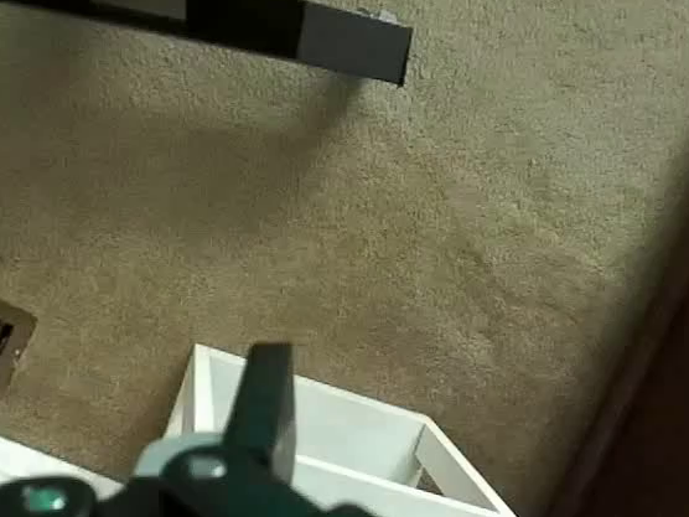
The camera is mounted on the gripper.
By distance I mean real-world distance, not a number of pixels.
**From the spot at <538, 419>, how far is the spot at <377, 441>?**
9.3 in

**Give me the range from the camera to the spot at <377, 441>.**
46.9 in

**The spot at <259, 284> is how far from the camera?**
46.0 in

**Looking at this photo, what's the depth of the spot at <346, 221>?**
46.4 in

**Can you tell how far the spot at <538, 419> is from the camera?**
49.4 in

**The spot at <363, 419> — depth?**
46.6 in

